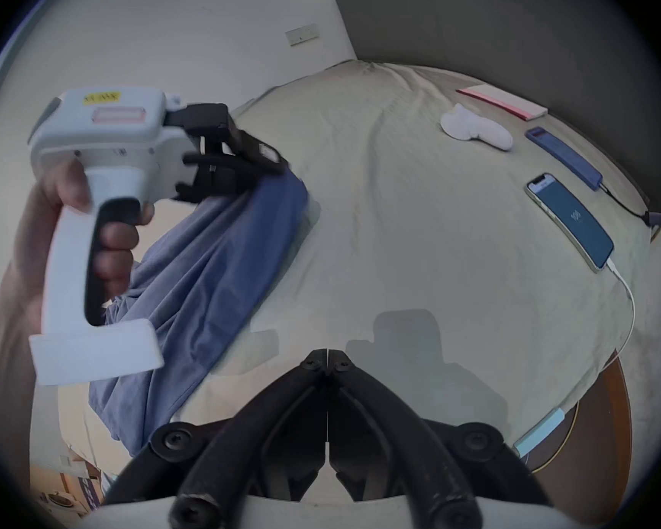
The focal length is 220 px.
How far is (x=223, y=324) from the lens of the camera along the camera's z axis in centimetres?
20.4

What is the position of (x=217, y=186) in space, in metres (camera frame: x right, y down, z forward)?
(-0.114, -0.079, 0.192)

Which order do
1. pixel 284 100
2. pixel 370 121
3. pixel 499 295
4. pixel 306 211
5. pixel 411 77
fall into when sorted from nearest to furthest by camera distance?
pixel 499 295 < pixel 306 211 < pixel 370 121 < pixel 411 77 < pixel 284 100

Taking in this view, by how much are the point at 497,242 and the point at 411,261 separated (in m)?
0.095

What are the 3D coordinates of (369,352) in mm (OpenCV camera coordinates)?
(32, 71, 165)

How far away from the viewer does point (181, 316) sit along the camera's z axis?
0.659 ft

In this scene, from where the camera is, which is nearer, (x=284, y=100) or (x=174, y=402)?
(x=174, y=402)

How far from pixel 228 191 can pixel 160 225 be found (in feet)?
1.232

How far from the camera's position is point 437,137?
0.289 m

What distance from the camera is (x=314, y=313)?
0.647 feet

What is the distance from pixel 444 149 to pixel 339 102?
0.367 m

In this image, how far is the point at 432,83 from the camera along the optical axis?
430mm

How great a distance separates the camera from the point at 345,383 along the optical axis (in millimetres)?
77

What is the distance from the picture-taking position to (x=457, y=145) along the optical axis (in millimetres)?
268

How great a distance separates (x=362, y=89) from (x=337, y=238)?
22.26 inches

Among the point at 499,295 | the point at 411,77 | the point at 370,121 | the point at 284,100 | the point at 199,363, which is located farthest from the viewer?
the point at 284,100

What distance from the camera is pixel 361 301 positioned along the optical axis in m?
0.190

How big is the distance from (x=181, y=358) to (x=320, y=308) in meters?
0.173

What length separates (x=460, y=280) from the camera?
172 mm

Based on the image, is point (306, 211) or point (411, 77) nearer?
point (306, 211)

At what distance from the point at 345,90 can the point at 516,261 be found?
667mm

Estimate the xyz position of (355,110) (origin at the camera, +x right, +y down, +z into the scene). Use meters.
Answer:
(0.059, -0.353, 0.418)

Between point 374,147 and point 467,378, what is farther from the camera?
point 374,147
